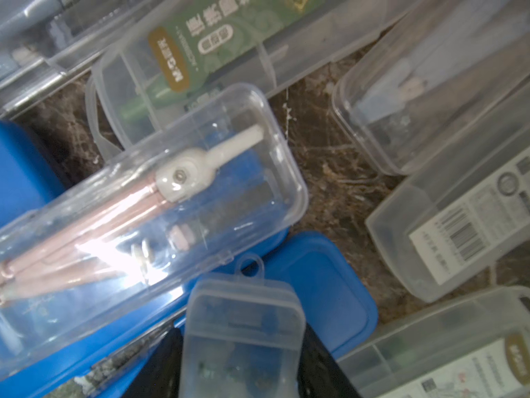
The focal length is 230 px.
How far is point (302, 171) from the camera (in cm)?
10.5
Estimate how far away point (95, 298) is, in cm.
8.6
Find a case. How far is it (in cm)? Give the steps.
Pixel: (146, 226)
Endpoints: (82, 182), (154, 298)
Span in pixels = √((154 - 82)² + (298 - 182)²) = 137 px
Physical span ≈ 4.5 cm
Distance = focal length · physical span / span in pixels = 230 · 4.5 / 137 = 7.6 cm
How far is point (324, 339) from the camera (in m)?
0.097
